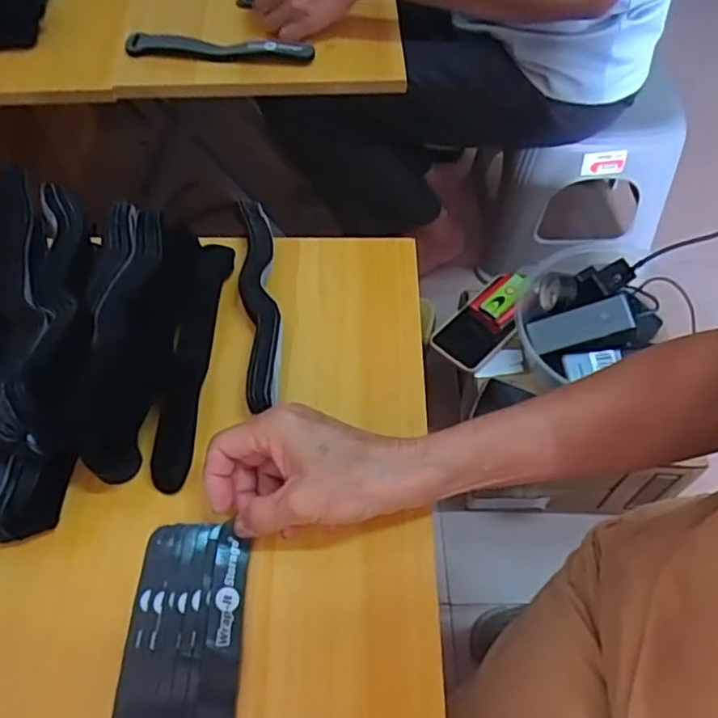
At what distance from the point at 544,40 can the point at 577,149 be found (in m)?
0.208

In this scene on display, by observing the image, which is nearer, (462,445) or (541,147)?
(462,445)

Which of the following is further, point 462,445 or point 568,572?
point 568,572

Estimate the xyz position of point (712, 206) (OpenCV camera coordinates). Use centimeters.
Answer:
(106.2, -45.7, 183.1)

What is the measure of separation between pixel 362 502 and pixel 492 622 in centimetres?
57.8

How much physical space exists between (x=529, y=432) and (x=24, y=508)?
0.286m

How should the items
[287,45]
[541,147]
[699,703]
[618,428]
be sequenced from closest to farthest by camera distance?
[699,703]
[618,428]
[287,45]
[541,147]

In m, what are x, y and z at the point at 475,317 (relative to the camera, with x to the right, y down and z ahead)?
(0.158, -0.056, 0.824)

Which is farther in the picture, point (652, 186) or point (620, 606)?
point (652, 186)

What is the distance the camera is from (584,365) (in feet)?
2.486

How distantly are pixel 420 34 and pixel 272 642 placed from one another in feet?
2.474

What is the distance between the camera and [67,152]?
4.266ft

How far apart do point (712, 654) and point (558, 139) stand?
29.30 inches

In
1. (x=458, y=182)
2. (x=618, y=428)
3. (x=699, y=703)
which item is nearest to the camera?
(x=699, y=703)

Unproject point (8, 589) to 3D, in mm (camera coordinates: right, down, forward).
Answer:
(-204, 134, 355)

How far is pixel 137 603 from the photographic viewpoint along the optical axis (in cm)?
34.2

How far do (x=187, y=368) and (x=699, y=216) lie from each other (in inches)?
73.73

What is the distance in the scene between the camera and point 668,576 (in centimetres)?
32.3

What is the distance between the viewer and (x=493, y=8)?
60.8 centimetres

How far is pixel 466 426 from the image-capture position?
0.338m

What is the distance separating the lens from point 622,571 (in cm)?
38.4

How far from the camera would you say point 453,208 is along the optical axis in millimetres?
1124

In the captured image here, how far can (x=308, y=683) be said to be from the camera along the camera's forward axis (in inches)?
12.95
